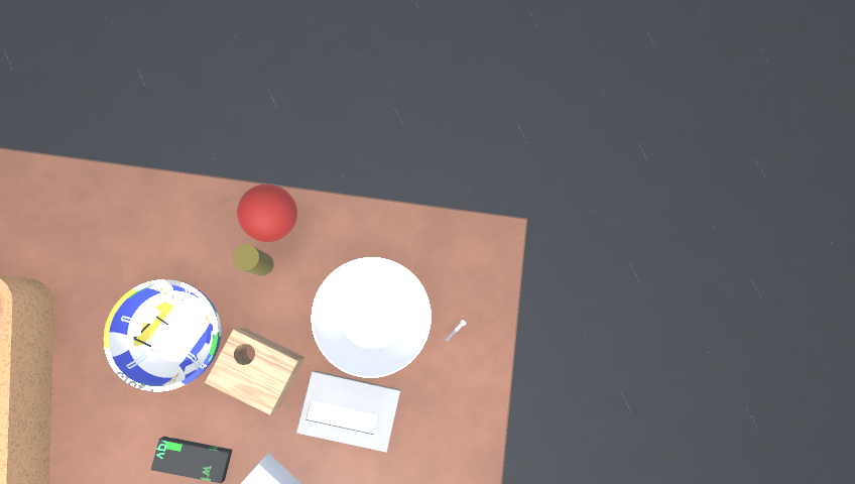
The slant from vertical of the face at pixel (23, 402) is 0 degrees.
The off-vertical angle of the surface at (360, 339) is 89 degrees.
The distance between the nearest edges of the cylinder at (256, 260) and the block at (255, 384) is 0.054 m.
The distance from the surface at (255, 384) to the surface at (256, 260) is 0.113 m.
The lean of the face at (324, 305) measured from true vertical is 33 degrees.
